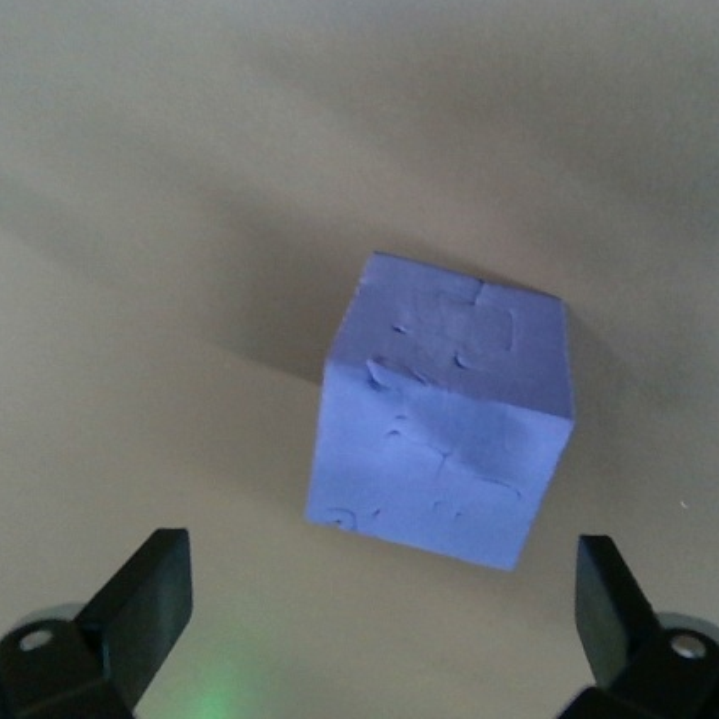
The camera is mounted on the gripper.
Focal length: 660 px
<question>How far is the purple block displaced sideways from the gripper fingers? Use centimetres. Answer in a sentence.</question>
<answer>Relative to the jaws, the side-to-side position of the purple block is 1.6 cm to the right.</answer>
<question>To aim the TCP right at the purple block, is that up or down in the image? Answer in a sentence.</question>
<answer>In the gripper's camera frame, the direction toward the purple block is up.</answer>
